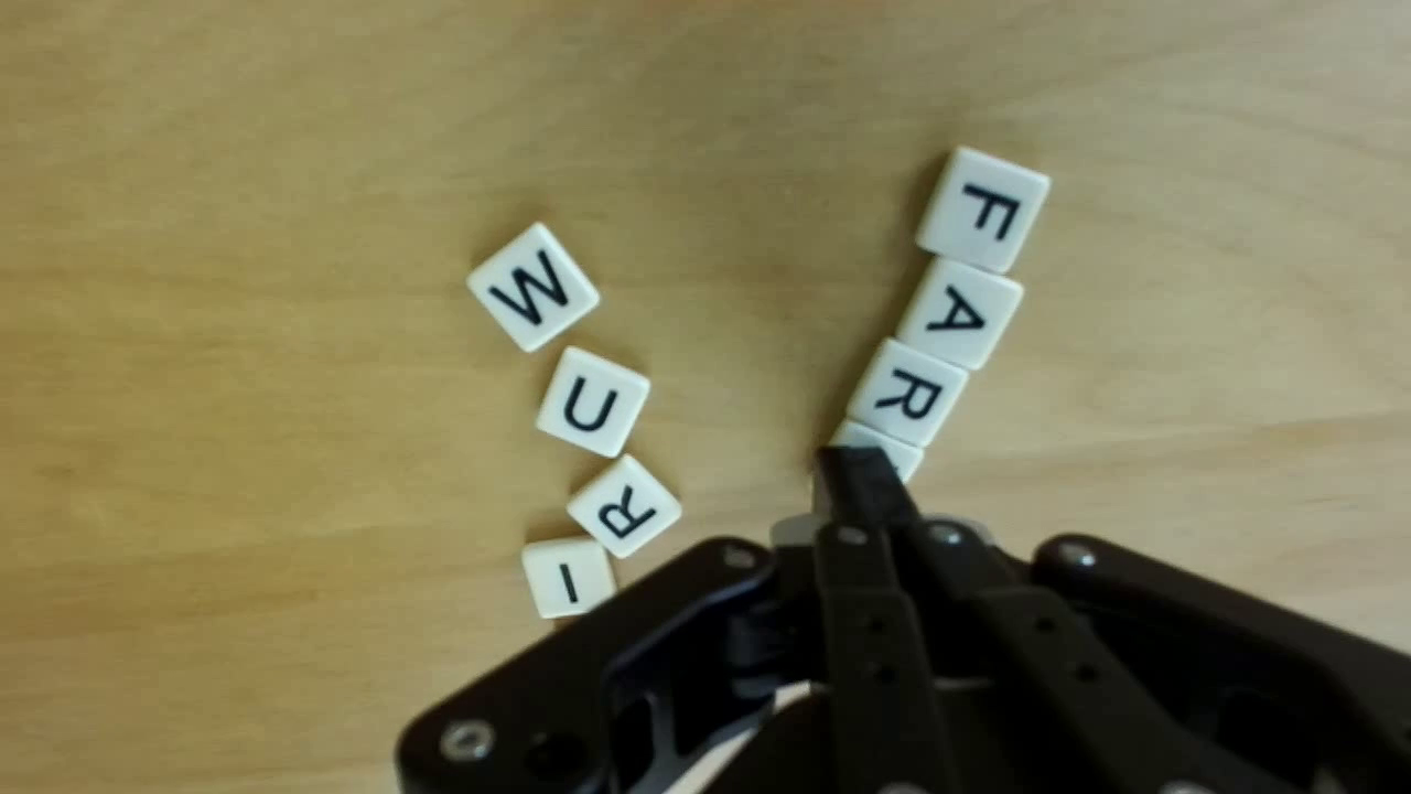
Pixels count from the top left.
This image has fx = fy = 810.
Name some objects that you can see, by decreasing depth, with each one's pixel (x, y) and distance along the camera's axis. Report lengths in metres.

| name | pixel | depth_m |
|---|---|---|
| white letter tile | [566, 577] | 0.180 |
| white letter tile | [624, 507] | 0.173 |
| white letter tile | [906, 395] | 0.163 |
| white letter tile | [593, 403] | 0.163 |
| white letter tile | [959, 312] | 0.156 |
| white letter tile | [531, 286] | 0.152 |
| white letter tile | [981, 212] | 0.148 |

